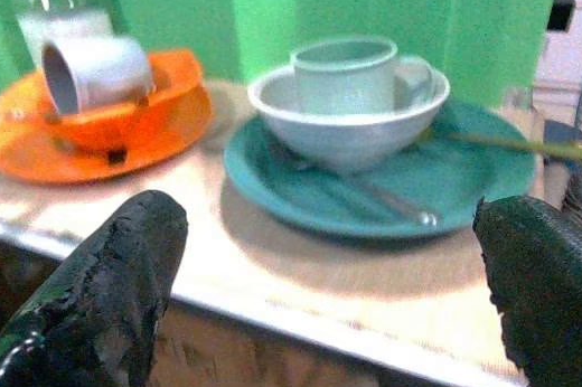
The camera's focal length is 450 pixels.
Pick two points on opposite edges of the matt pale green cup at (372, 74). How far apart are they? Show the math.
Physical size ≈ 10.4 cm
Opposite edges: (295, 77), (430, 72)
Size in the image = √((430 - 295)² + (77 - 72)²) = 135 px
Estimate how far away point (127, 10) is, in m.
0.554
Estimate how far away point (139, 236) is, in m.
0.078
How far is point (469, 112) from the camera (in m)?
0.363
